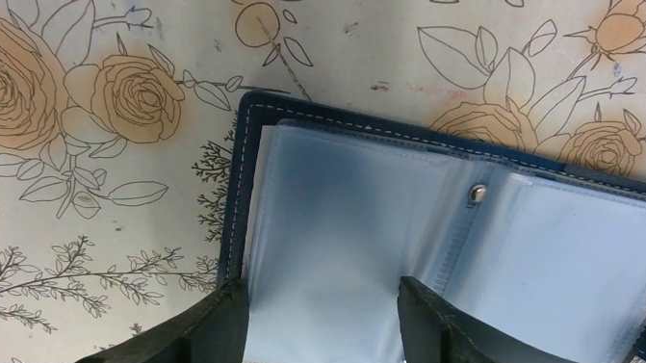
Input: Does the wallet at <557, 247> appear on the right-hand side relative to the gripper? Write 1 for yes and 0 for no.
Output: 1
